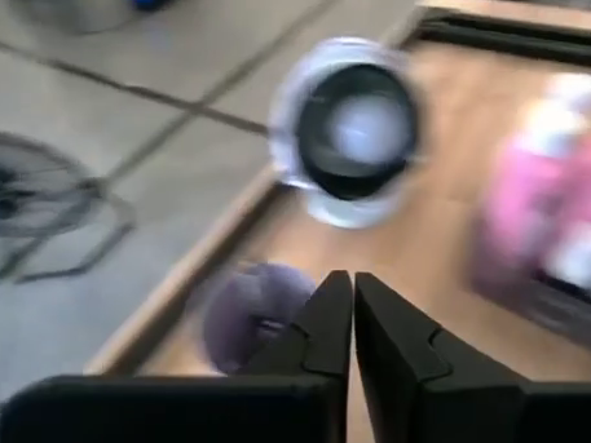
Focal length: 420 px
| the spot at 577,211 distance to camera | 30 cm |
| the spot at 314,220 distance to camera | 46 cm |
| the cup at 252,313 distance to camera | 25 cm |
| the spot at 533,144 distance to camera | 28 cm |
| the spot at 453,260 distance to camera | 40 cm |
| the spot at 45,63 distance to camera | 282 cm |
